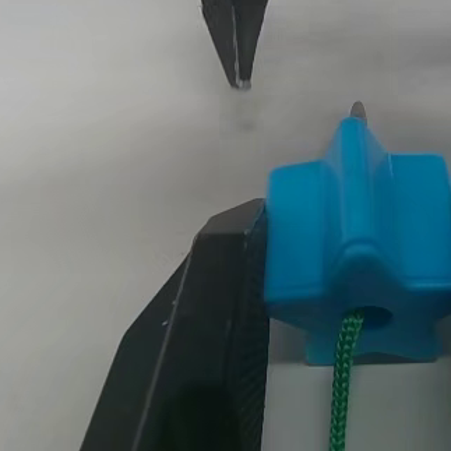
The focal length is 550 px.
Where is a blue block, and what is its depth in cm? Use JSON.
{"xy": [362, 224], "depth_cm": 7.3}
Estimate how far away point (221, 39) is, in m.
0.118
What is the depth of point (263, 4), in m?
0.121
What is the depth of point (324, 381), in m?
0.092
